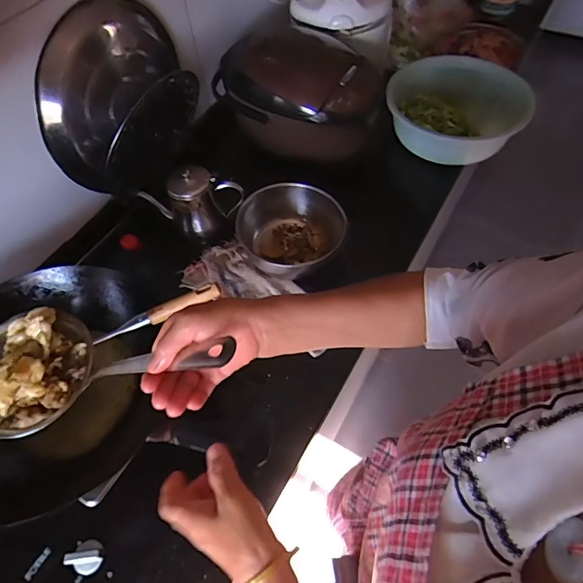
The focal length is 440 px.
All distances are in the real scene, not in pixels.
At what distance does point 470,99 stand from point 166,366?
3.242 ft

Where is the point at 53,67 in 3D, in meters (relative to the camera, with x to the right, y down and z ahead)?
(-0.384, -0.362, 0.703)

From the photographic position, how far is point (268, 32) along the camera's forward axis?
3.063ft

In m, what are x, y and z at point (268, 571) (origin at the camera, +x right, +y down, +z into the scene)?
(-0.017, 0.211, 0.328)

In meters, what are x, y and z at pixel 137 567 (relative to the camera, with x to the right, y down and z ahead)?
(-0.214, 0.383, 0.605)

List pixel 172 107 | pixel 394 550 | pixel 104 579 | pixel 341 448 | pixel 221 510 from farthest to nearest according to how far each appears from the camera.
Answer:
pixel 341 448, pixel 172 107, pixel 104 579, pixel 221 510, pixel 394 550

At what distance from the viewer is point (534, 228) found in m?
1.764

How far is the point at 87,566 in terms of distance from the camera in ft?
1.911

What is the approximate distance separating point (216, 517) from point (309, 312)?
0.189 meters

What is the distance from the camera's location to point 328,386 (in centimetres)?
71.2

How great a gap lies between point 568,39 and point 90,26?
2.481m

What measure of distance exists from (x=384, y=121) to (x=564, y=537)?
0.974 meters

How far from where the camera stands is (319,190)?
2.872 feet

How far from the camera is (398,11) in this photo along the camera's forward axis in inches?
46.64

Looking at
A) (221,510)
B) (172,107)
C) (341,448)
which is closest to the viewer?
(221,510)

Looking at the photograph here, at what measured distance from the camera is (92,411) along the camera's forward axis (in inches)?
25.17

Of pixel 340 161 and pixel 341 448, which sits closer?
pixel 340 161

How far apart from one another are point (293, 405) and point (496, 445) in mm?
500

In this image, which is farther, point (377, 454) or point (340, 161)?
point (340, 161)

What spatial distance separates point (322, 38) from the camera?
3.273 feet

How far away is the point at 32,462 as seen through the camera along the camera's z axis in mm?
572

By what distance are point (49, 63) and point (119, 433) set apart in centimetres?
59.8
